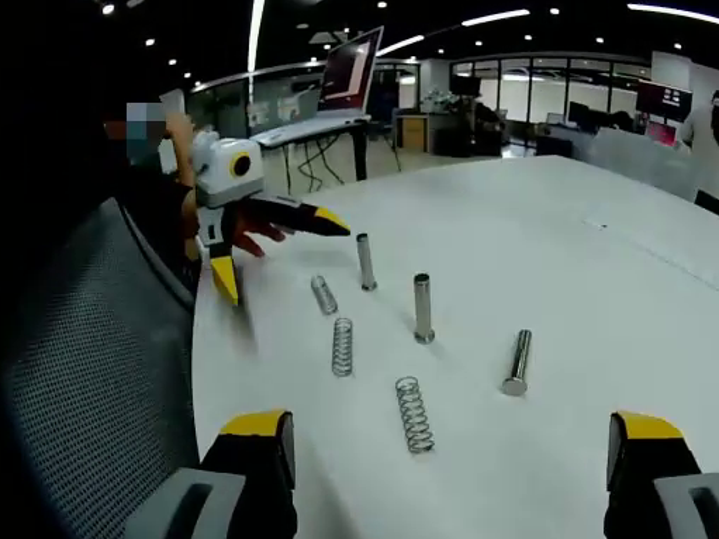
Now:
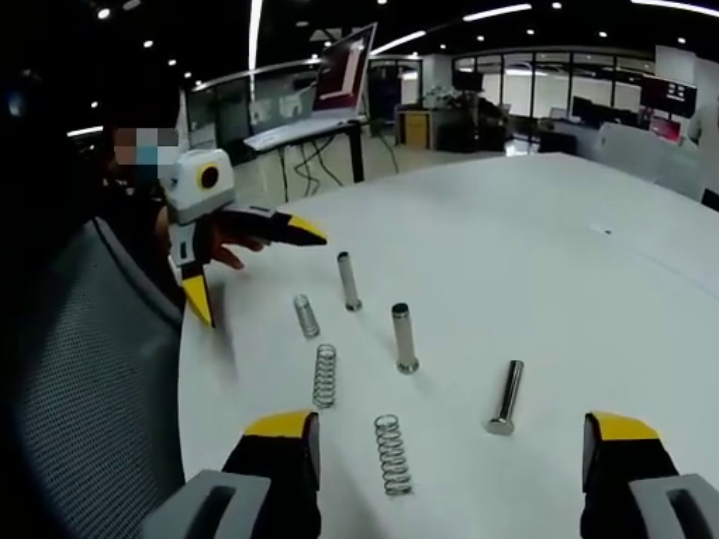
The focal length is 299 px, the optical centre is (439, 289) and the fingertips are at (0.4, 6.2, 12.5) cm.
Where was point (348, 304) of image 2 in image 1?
[363, 285]
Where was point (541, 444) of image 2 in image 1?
[552, 402]
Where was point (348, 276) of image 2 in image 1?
[365, 257]
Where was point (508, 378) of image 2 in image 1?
[518, 345]
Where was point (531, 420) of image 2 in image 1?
[542, 380]
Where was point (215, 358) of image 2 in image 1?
[235, 334]
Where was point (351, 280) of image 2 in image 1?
[368, 261]
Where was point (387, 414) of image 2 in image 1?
[408, 376]
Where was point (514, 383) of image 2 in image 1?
[524, 349]
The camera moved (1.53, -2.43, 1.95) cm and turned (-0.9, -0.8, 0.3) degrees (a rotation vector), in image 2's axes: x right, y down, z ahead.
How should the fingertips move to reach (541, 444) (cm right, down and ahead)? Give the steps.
Same point in image 1: (552, 402)
Lens distortion: too large to triangulate
Depth by eye ~ 16.7 cm
Right of the camera ~ 6.6 cm
Down from the camera ~ 10.0 cm
Offset = (right, down, depth) - fingertips = (6.6, 10.0, 16.7) - (0.4, 6.2, 12.5) = (6.2, 3.8, 4.2) cm
Would the fingertips close on that exact spot? no
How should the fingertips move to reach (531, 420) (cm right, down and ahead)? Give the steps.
Same point in image 1: (542, 380)
Lens distortion: too large to triangulate
Depth by eye ~ 18.2 cm
Right of the camera ~ 6.2 cm
Down from the camera ~ 8.8 cm
Offset = (right, down, depth) - fingertips = (6.2, 8.8, 18.2) - (0.4, 6.2, 12.5) = (5.8, 2.6, 5.7) cm
Would the fingertips close on that exact spot? no
